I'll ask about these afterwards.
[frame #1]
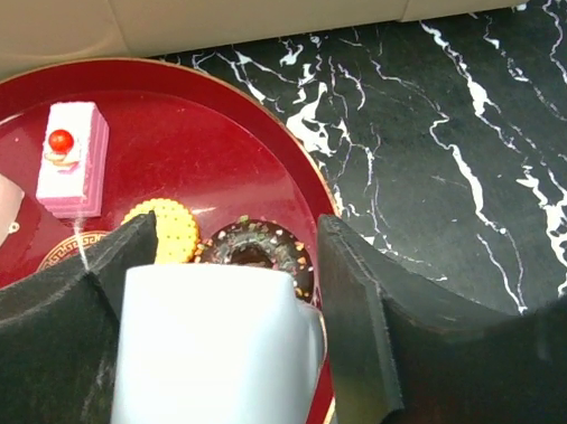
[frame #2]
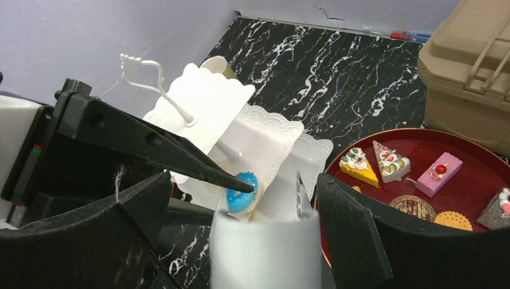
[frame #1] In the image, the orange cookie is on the left.
